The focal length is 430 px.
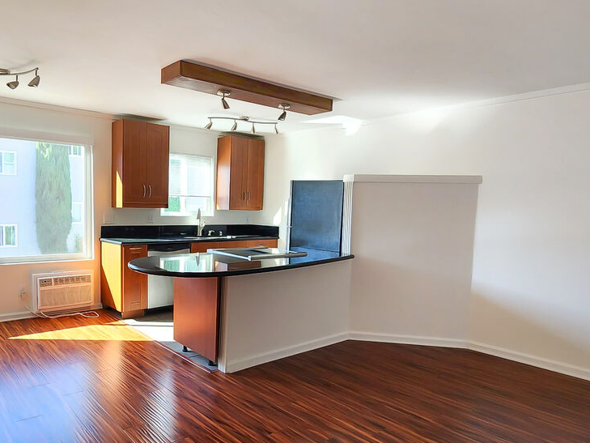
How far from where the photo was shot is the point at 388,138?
5.24 metres

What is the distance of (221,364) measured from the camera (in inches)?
134

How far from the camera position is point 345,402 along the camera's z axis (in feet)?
9.89

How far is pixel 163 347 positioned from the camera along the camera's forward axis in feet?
12.7

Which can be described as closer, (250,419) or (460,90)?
(250,419)

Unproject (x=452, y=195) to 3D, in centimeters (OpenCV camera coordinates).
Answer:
(149, -24, 448)

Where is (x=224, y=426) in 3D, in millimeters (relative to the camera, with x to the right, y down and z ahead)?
(-435, 1242, 2544)

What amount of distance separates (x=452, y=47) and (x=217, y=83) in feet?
5.47

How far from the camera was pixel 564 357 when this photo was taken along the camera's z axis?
398 centimetres

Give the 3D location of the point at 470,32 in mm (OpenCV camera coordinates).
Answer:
(1012, -1110, 2799)

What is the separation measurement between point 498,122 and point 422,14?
220cm

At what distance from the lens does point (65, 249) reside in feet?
15.9

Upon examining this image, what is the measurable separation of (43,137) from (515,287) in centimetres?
504

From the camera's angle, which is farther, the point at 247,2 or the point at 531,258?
the point at 531,258

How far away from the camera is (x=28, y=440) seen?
2.18 meters

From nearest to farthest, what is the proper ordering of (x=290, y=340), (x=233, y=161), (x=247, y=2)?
(x=247, y=2) → (x=290, y=340) → (x=233, y=161)

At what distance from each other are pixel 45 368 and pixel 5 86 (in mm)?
2664

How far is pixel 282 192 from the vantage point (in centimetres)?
647

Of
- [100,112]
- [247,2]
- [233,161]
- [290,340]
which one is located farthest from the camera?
[233,161]

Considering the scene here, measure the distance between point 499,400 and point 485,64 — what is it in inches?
94.6

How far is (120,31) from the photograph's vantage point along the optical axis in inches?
105

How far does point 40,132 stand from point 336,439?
4312 mm
